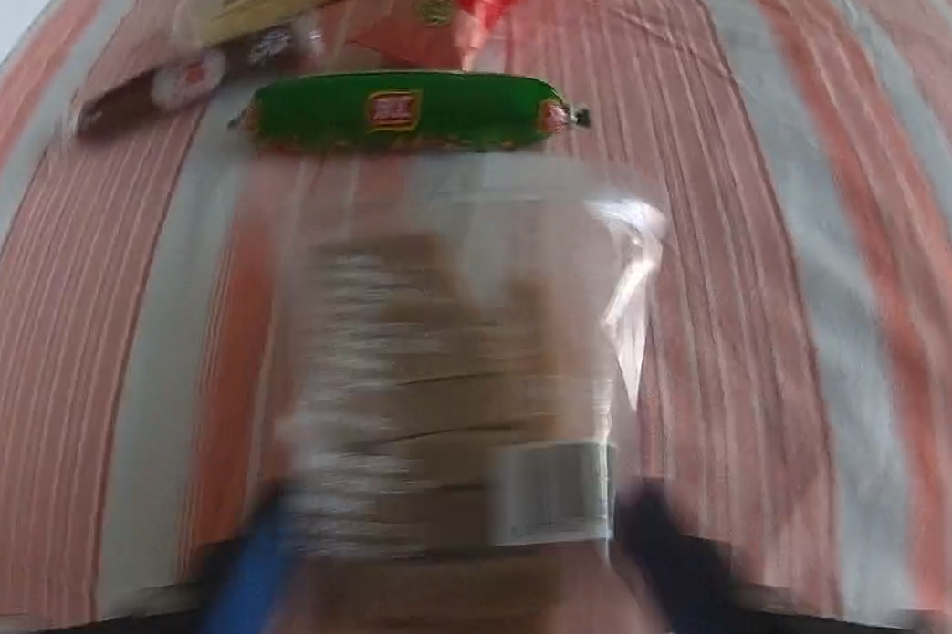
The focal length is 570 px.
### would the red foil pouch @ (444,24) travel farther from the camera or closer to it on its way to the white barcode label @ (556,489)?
closer

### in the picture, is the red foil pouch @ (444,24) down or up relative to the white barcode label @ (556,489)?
up

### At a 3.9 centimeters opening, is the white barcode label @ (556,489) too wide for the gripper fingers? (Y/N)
N

